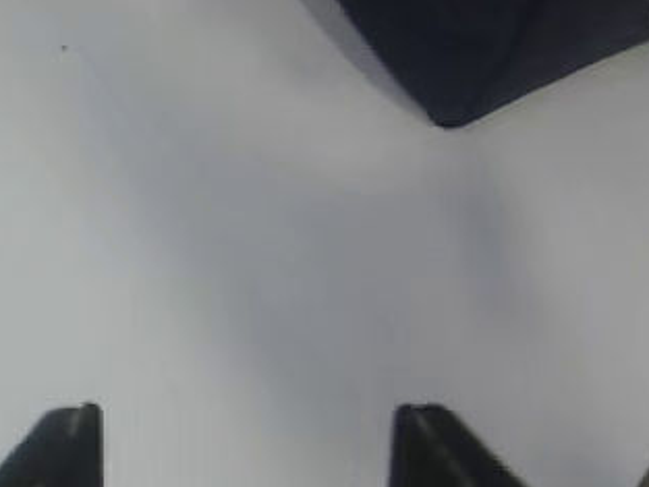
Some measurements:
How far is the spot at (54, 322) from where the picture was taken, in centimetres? 35.6 centimetres.
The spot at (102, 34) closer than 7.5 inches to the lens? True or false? False.
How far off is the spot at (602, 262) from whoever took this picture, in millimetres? 385 millimetres.
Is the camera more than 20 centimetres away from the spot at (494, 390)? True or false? True.
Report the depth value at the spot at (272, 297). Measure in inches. 14.5 inches.
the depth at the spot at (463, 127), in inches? 15.6 inches.
